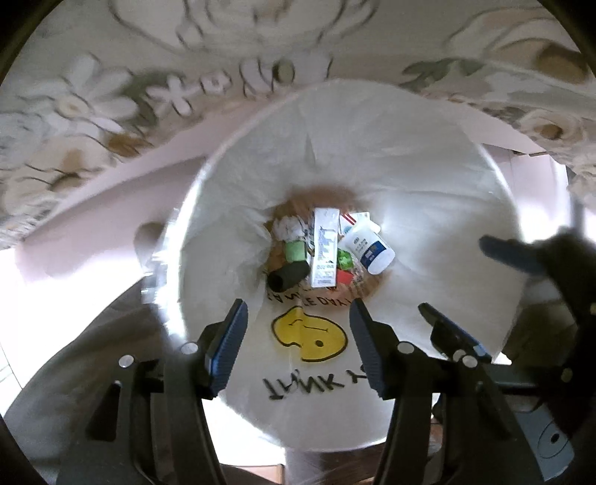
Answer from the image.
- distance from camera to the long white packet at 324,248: 341 millimetres.
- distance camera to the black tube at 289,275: 320 millimetres.
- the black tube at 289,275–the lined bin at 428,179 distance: 220 millimetres.
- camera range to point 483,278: 160 millimetres.
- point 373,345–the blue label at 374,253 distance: 236 millimetres.
